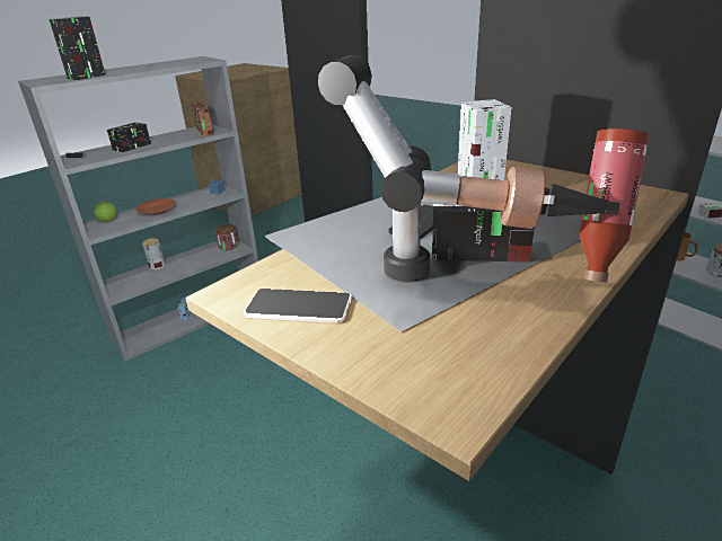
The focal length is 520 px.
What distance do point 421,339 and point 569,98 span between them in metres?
0.793

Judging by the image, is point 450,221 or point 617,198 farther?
point 450,221

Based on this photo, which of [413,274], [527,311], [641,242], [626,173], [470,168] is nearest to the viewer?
[626,173]

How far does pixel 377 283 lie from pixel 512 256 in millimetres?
237

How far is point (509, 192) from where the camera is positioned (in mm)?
698

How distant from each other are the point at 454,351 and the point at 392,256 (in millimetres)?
216

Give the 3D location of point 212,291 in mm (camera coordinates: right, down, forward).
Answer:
(-242, 34, 844)

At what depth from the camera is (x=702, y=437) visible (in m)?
1.648

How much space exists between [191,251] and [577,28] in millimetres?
1769

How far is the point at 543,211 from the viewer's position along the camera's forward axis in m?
0.746

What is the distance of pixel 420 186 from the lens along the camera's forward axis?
689 mm

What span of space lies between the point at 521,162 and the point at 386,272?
665 mm

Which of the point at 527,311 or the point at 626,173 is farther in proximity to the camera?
the point at 527,311

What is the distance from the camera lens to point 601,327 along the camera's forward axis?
1370 mm

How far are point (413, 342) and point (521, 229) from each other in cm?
29.1

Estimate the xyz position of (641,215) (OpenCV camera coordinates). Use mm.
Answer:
(554, -108, 1023)

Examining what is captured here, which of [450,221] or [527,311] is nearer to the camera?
[527,311]

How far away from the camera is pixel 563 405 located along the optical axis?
155.8cm

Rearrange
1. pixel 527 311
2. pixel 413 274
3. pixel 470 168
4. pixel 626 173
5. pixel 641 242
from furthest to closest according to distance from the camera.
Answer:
pixel 470 168
pixel 641 242
pixel 413 274
pixel 527 311
pixel 626 173

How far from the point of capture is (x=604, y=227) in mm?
680

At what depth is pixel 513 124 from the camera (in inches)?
51.32

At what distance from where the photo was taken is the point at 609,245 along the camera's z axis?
0.684 metres

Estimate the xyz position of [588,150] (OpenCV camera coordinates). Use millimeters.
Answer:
(531, -281, 1209)
